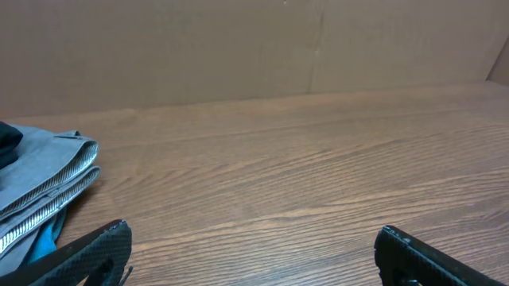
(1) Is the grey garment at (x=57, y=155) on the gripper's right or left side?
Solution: left
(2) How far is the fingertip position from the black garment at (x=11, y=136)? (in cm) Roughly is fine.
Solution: about 33cm
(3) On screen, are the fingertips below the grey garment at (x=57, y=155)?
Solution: yes
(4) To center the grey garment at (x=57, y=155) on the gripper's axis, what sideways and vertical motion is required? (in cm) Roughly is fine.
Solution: 22cm left, 7cm down
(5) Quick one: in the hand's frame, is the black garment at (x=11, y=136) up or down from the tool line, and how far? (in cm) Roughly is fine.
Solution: 4cm down
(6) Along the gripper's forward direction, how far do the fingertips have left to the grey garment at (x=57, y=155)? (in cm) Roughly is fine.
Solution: about 18cm
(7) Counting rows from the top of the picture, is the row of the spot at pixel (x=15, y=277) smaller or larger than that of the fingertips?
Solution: larger
